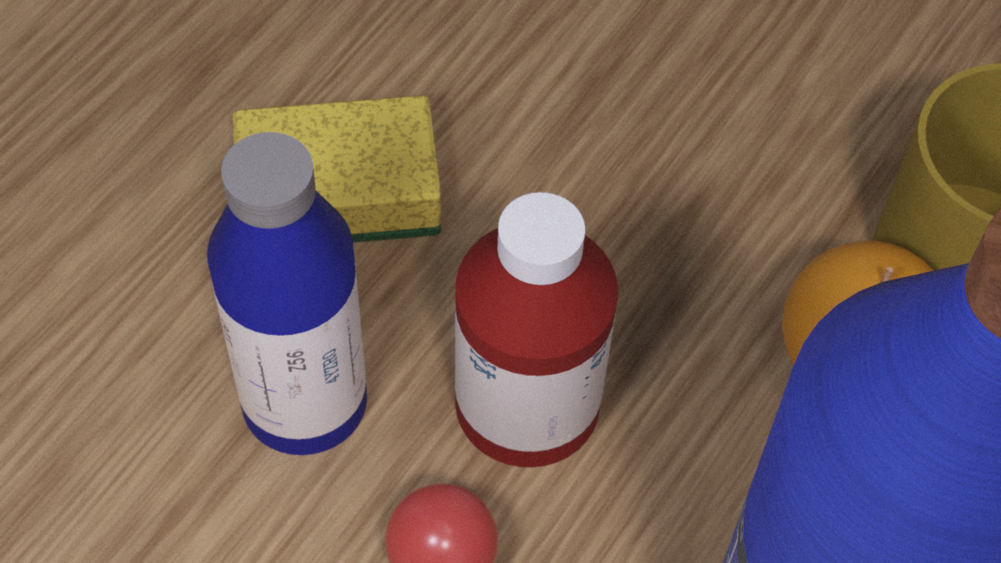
[request] What depth does the camera see the sponge at <365, 160> at?
a: 35 centimetres
b: 71 centimetres
c: 145 centimetres
d: 294 centimetres
[reply] b
[request] Give me the depth of the ball at <441, 527>.
a: 61 centimetres
b: 7 centimetres
c: 14 centimetres
d: 29 centimetres
[reply] a
[request] Please report the distance between the lens and the bottle at <287, 299>.
a: 355 centimetres
b: 194 centimetres
c: 106 centimetres
d: 58 centimetres
[reply] d
